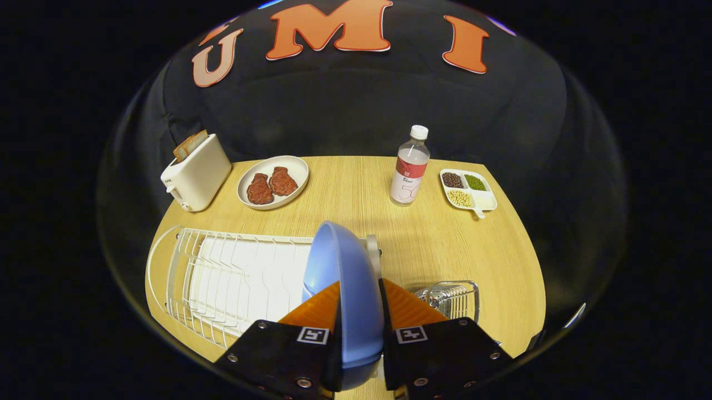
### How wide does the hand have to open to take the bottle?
roughly 5.2 centimetres

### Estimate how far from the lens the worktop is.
roughly 41.0 centimetres

